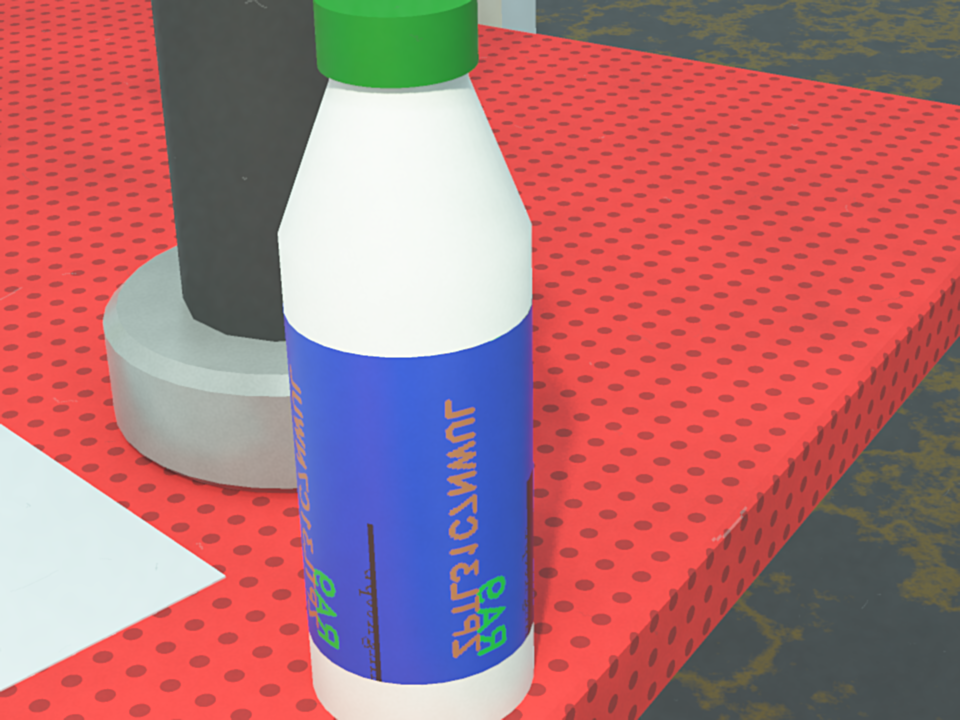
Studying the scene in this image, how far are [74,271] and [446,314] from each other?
0.288m

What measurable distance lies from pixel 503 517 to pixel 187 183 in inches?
5.76

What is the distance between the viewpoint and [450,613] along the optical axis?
1.178 feet

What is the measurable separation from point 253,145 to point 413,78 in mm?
128

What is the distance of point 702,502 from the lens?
45.4 cm

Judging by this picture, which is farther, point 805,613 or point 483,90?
point 805,613

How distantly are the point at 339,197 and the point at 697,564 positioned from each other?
0.508 feet

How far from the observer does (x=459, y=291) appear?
0.327 metres

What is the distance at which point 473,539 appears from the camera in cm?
35.3

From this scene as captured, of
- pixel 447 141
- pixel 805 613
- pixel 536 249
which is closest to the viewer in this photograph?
pixel 447 141

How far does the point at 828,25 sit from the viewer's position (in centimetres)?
356.8

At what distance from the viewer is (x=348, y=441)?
1.123 feet

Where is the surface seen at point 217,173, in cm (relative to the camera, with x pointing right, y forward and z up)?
(-6.6, 44.3, 4.7)

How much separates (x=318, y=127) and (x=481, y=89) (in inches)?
16.31

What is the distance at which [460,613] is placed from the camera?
0.360 m

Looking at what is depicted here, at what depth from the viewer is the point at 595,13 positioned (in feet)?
12.037

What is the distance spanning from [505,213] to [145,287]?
18.6 cm

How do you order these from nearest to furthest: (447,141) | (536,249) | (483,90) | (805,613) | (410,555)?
(447,141)
(410,555)
(536,249)
(483,90)
(805,613)

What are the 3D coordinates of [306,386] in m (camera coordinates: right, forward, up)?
(-0.034, 0.344, -0.005)

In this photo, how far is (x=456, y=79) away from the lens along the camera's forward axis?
324 millimetres

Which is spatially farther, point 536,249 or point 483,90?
point 483,90

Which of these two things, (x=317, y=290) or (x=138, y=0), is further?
(x=138, y=0)

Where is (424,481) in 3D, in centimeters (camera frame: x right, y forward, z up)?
(-1.1, 34.3, -2.4)
